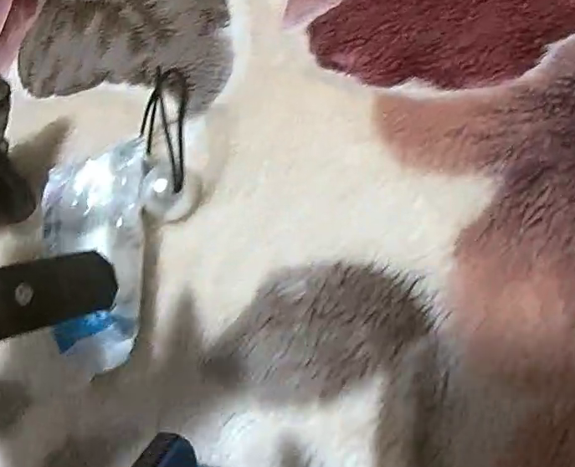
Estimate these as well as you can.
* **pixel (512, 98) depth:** 17.0 centimeters.
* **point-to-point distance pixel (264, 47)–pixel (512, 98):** 12.9 centimeters.
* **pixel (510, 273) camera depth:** 14.3 centimeters.
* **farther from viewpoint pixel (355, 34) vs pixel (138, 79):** Pixel (138, 79).
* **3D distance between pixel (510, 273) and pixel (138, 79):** 22.3 centimeters.
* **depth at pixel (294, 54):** 23.8 centimeters.
